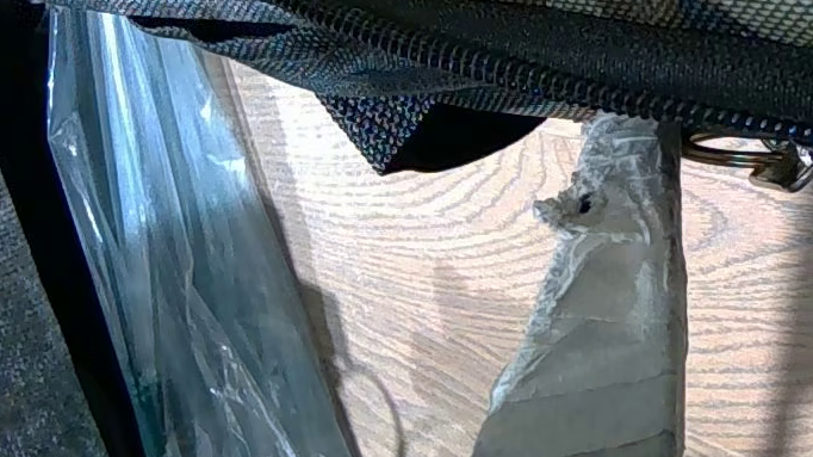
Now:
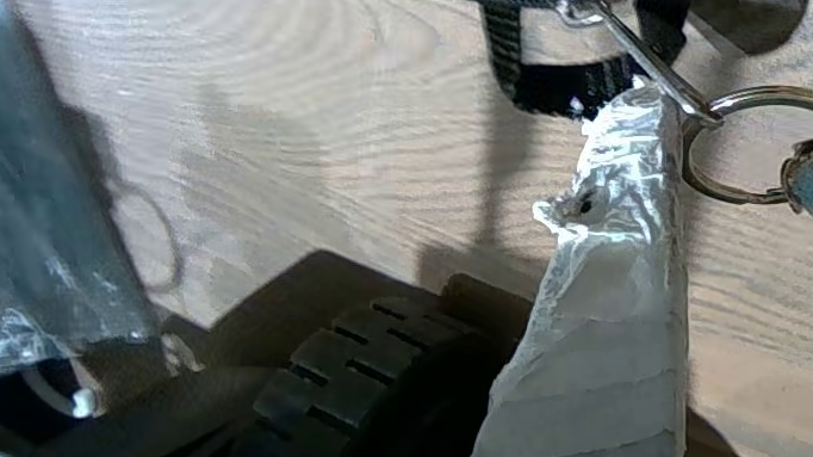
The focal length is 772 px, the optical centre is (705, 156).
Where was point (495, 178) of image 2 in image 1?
[790, 389]
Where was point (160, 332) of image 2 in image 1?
out of view
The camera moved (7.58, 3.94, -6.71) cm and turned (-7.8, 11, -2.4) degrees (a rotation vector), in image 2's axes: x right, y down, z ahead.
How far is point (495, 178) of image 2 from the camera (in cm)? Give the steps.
In image 1: (790, 389)
Lens distortion: small
Corrected for the turn = (790, 389) rotated by (7.8, -11, 2.4) degrees = (633, 278)
Parallax in x = 633 - 495 = 138 px
Pixels from centre = 633 - 705 = -72 px
Depth = (focal length · move right - pixels from centre · move ahead) / parallax = (772 · 7.58 - (-72) · (-6.71)) / 138 = (5851.76 - 483.12) / 138 = 5368.64 / 138 = 38.9 cm
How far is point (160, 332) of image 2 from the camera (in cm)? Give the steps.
In image 1: out of view, so can't triangulate
Depth by eye ≈ 61.3 cm
